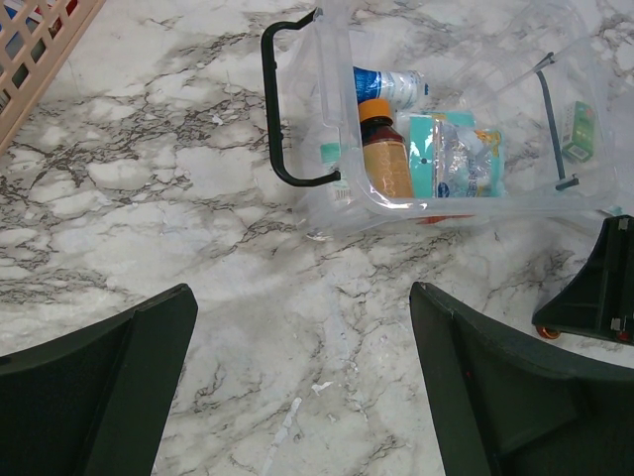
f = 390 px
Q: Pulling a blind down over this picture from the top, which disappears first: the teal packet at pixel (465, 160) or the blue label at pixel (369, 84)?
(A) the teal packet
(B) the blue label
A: B
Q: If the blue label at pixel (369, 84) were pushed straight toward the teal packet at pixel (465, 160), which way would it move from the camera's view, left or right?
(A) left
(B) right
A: B
